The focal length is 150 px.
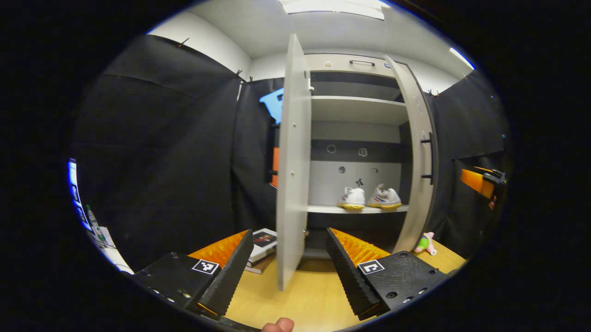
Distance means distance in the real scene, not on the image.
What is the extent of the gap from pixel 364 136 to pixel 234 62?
1.83m

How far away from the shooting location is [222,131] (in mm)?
830

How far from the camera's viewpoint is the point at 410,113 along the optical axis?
0.27 meters

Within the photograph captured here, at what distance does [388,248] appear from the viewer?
402 mm

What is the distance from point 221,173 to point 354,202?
752mm

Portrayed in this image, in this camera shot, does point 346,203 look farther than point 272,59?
No

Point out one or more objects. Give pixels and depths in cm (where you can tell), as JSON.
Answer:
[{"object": "wooden floor", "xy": [313, 295]}, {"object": "small plush toy", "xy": [425, 242]}, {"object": "shoe cabinet", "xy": [356, 62], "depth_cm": 43.5}]

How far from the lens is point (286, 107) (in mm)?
226

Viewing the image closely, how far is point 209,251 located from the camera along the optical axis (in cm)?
8.5

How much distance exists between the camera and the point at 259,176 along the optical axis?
34.90 inches

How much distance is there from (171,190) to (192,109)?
494mm

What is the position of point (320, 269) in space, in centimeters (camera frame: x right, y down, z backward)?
(10.5, 47.1, -45.4)

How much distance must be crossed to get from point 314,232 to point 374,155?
0.51m

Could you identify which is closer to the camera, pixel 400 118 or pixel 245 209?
pixel 400 118

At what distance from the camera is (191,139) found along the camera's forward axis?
61.9 cm

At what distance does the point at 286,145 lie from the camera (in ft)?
0.74

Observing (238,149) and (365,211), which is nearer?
(365,211)

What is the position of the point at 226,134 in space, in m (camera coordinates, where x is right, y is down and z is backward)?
(-0.441, -0.238, -0.855)
